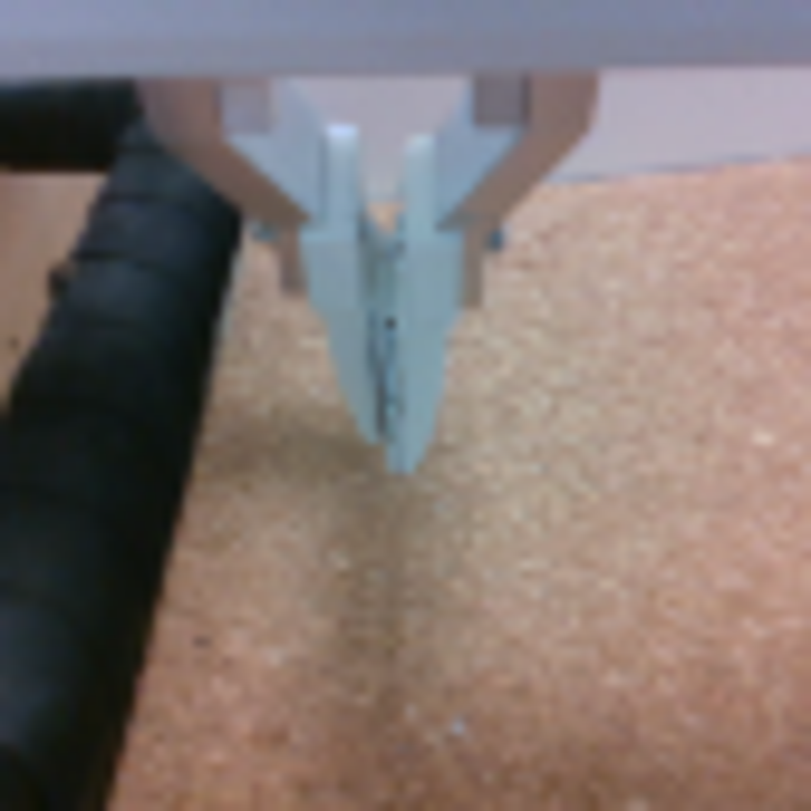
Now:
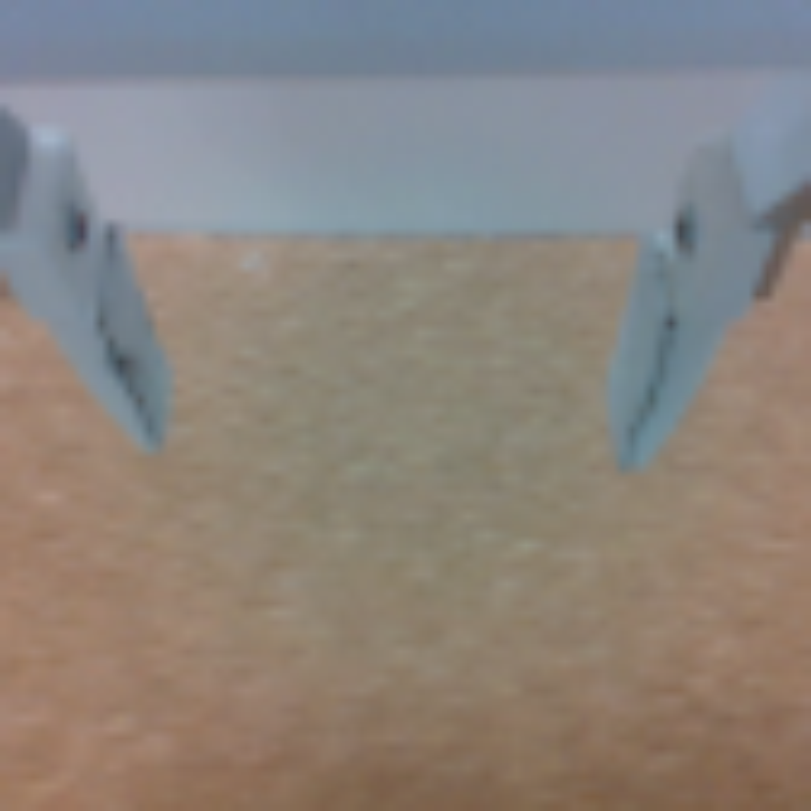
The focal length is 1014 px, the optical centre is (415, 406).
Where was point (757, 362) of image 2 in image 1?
out of view
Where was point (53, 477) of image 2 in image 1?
[742, 416]
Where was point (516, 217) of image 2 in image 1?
out of view
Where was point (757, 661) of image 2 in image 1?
out of view
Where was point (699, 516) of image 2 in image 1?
out of view
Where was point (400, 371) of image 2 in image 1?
out of view
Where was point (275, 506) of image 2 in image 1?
out of view
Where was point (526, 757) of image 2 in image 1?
out of view
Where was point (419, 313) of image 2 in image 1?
out of view
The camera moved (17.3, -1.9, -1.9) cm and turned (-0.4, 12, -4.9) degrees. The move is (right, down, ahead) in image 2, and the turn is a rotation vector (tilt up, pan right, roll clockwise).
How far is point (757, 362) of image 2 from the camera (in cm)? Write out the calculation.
In image 1: out of view, so can't triangulate
Depth ≈ 45.2 cm
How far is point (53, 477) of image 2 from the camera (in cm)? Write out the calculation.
In image 1: (742, 416)
Lens distortion: small
Corrected for the turn = (742, 416) rotated by (0.4, -12, 4.9) degrees = (518, 426)
Disparity in x = 518 - 53 = 465 px
Pixels from centre = 518 - 415 = 103 px
Depth = (focal length · move right - pixels from centre · move ahead) / disparity = (1014 · 17.3 - 103 · (-1.9)) / 465 = (17542.2 - (-195.7)) / 465 = 17737.9 / 465 = 38.1 cm
